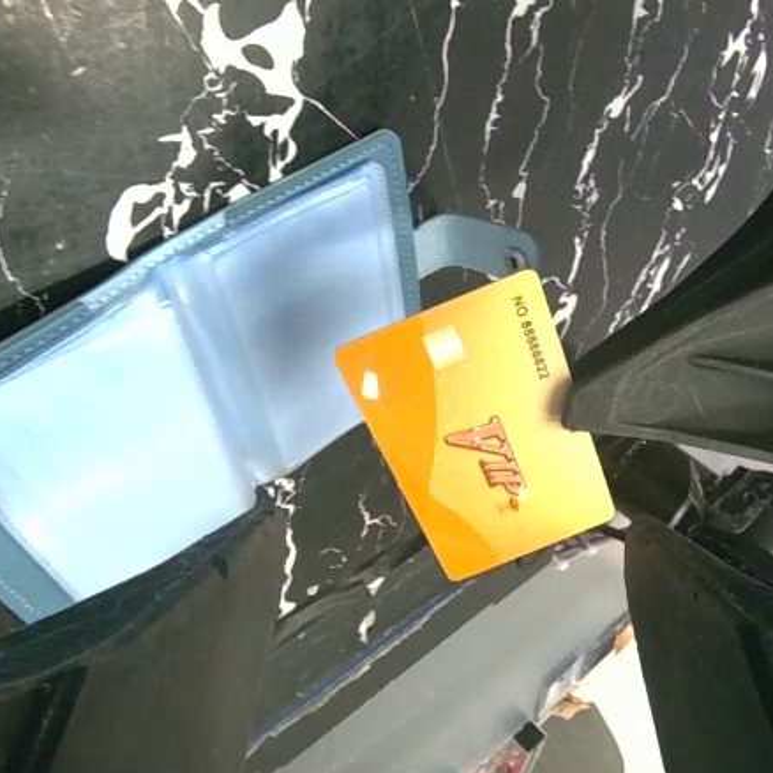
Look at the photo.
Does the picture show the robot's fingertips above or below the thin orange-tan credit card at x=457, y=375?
below
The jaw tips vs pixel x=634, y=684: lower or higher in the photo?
higher
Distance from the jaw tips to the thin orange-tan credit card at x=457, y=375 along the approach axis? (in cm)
roughly 5.3 cm
